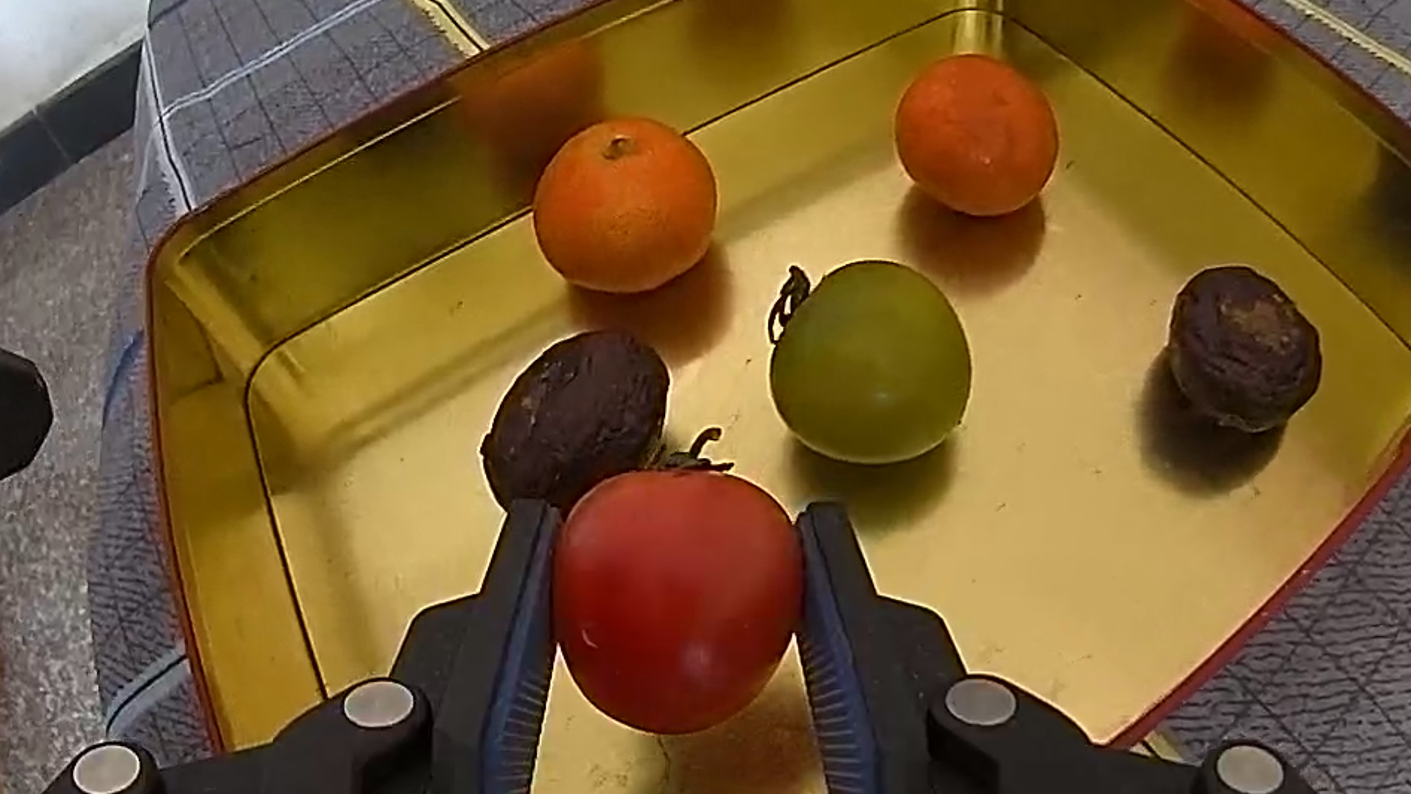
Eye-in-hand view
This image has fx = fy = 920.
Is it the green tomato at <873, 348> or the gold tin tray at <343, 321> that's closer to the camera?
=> The green tomato sits closer.
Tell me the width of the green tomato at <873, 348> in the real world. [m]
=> Roughly 0.036 m.
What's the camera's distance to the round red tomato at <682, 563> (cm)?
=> 10.2 cm or so.
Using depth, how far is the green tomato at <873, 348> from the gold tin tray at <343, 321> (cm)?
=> roughly 13.5 cm
